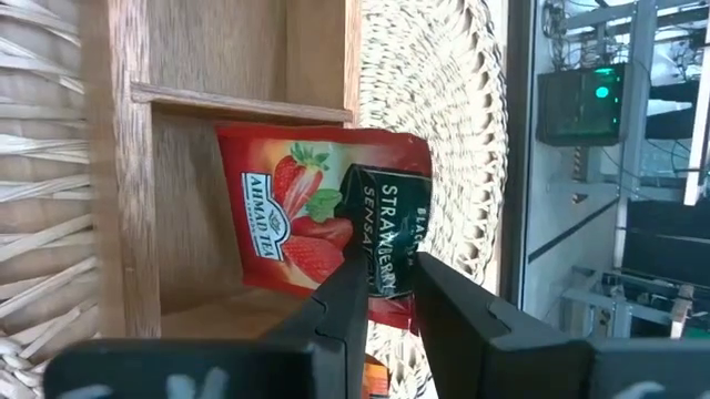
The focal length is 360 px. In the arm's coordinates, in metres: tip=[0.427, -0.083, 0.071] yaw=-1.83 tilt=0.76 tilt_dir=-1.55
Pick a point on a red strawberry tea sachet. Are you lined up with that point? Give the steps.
Red strawberry tea sachet: pixel (316, 211)
Going straight down, the gripper lands at: (390, 262)
Error right in the image ≈ -0.014 m
Error up in the image ≈ 0.015 m
Image right, in the arm's axes = (cos(yaw), sin(yaw)) = (cos(-1.83), sin(-1.83)) = (-0.256, -0.967)
Image up, in the arm's axes = (-sin(yaw), cos(yaw)) = (0.967, -0.256)
Move = error right × image right + error up × image up = -0.014 × (-0.256, -0.967) + 0.015 × (0.967, -0.256) = (0.018, 0.010) m
Target = tip + move = (0.427, -0.083) + (0.018, 0.010) = (0.445, -0.073) m
Distance to move = √(0.018² + 0.010²) = 0.021 m
Lined up (within 0.02 m)? 0.021 ≥ 0.02, so no
